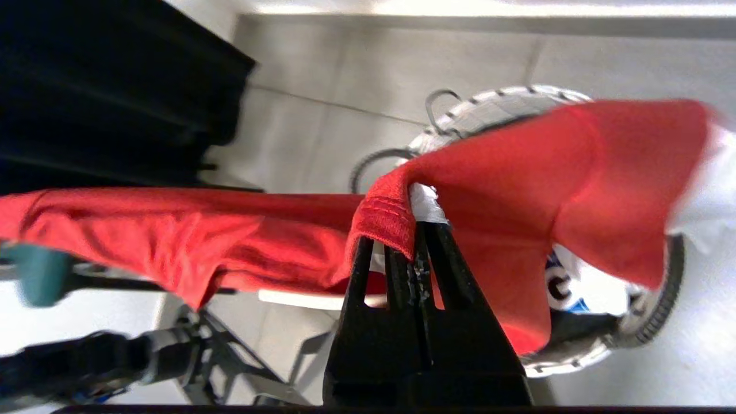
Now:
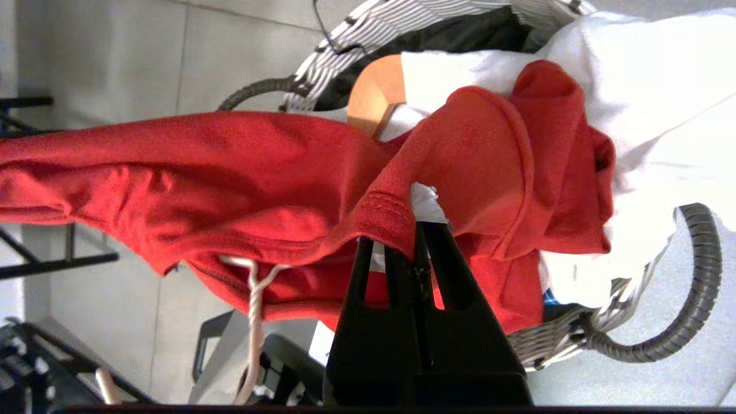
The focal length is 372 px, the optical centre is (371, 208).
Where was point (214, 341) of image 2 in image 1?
[310, 356]
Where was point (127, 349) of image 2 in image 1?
hidden
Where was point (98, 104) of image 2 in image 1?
[248, 172]
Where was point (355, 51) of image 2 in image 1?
[452, 134]
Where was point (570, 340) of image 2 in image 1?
[600, 342]
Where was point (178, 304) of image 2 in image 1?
[276, 339]
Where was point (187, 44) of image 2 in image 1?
[323, 131]
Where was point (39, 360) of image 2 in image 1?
[204, 330]
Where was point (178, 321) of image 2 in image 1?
[273, 355]
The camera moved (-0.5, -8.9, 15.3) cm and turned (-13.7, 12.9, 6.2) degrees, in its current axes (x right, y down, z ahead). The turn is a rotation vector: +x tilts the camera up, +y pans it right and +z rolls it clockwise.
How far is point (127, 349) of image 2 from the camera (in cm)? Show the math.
In image 1: hidden, so can't triangulate
Depth by eye ≈ 124.7 cm
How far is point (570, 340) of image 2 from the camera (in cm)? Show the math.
In image 1: (600, 342)
Lens distortion: small
Without the rotation = (600, 342) rotated by (13.7, -12.9, -6.2) degrees = (496, 222)
Shift in y = 222 - 340 = -118 px
Pixels from centre = 222 - 208 = 14 px
Depth = (focal length × move down - pixels from centre × move ahead) / shift = (372 × (-8.9) - 14 × 15.3) / (-118) = (-3310.8 - 214.2) / (-118) = -3525 / (-118) = 29.9 cm
